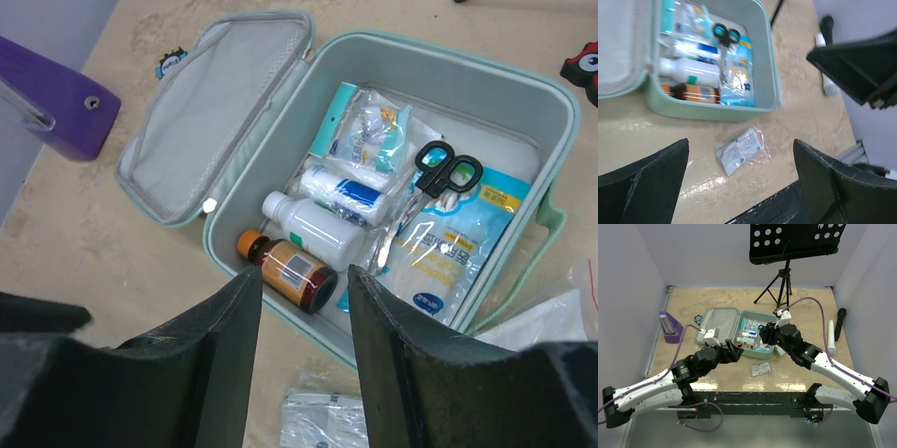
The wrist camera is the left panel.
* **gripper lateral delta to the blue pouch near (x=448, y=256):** Right 5 in
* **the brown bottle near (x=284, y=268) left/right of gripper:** Left
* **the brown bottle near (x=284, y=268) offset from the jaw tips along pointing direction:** 4 in
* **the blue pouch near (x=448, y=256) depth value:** 12 in
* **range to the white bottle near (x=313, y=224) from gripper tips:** 7 in
